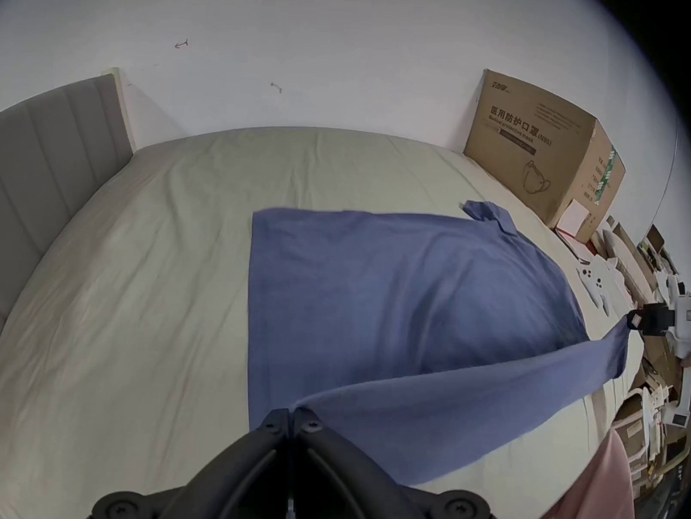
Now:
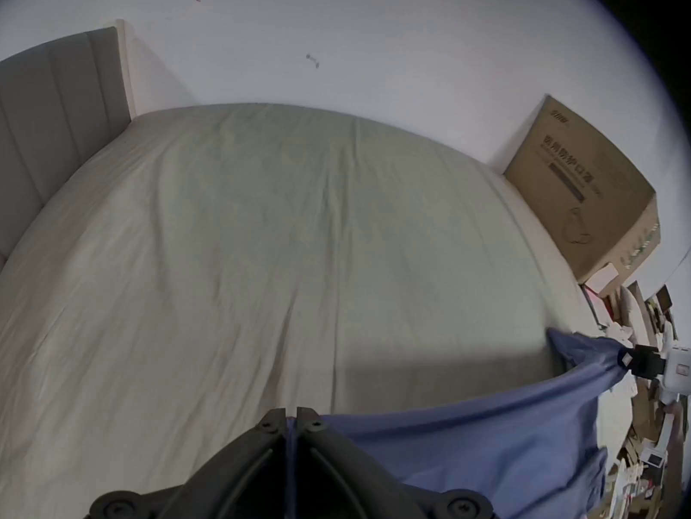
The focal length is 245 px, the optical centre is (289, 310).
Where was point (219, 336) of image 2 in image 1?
[222, 259]
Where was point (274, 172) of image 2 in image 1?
[253, 172]
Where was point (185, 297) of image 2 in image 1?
[197, 244]
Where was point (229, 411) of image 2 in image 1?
[230, 297]
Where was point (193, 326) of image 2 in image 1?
[204, 257]
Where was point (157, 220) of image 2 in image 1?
[172, 209]
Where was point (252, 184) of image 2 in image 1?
[238, 181]
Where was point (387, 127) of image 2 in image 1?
[347, 131]
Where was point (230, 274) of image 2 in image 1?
[227, 228]
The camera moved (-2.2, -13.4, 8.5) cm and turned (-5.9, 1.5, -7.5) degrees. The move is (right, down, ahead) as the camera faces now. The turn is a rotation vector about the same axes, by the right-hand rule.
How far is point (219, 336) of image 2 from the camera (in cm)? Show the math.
Match in image 1: (222, 259)
Lens distortion: small
Corrected for the turn = (222, 259) rotated by (5.9, -1.5, 7.5) degrees = (222, 222)
Disparity in y = 222 - 336 = -114 px
Pixels from centre = 222 - 310 = -88 px
Depth = (focal length * move down - pixels from centre * move ahead) / disparity = (245 * (-13.4) - (-88) * 8.5) / (-114) = (-3283 - (-748)) / (-114) = -2535 / (-114) = 22.2 cm
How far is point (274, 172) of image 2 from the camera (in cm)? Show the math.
Match in image 1: (253, 172)
Lens distortion: too large to triangulate
Depth by eye ≈ 35.6 cm
